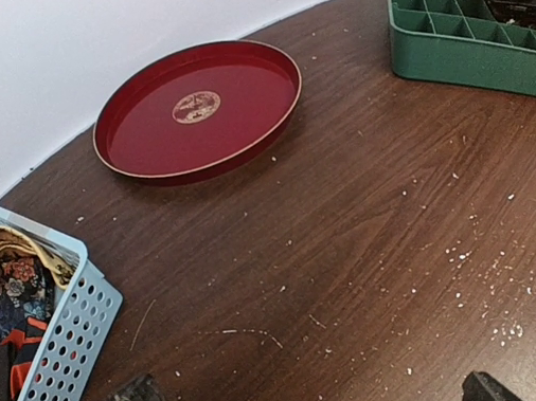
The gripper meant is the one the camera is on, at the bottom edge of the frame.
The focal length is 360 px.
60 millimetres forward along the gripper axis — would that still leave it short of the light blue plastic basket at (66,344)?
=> Yes.
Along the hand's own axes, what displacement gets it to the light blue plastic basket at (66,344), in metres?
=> Left: 0.20 metres, down: 0.11 metres, forward: 0.10 metres.
